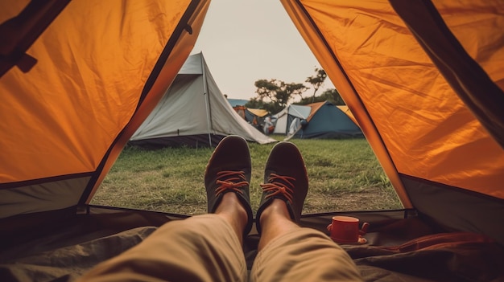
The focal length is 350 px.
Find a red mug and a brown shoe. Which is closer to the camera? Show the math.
Red mug: at (347, 230), depth ≈ 87.2 cm
Brown shoe: at (229, 174), depth ≈ 104.2 cm
Depths: 87.2 < 104.2
Closer to the camera: red mug
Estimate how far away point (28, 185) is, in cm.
86.6
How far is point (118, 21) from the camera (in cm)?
83.8
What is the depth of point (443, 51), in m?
0.523
